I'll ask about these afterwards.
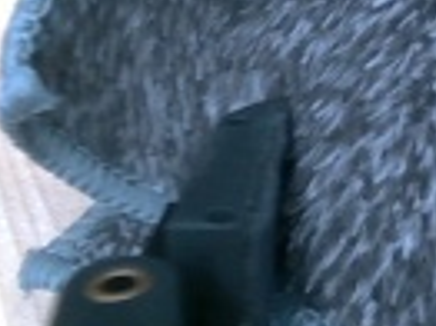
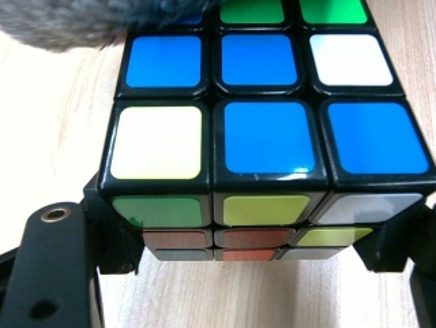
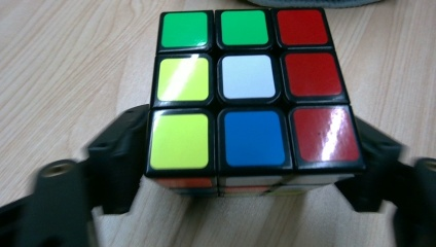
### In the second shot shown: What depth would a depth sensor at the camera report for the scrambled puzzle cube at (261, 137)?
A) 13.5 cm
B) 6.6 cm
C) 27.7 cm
B

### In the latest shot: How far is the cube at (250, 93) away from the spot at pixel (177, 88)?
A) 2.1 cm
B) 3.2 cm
A

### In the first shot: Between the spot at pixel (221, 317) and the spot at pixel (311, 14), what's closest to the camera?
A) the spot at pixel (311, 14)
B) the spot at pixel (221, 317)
B

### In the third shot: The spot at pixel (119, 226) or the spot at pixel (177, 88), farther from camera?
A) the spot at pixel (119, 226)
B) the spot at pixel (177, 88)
A

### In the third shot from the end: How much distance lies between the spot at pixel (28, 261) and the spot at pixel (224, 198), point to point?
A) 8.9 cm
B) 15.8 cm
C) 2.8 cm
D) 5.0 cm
D

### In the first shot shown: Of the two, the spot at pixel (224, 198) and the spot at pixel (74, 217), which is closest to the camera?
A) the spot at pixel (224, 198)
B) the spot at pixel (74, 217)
A

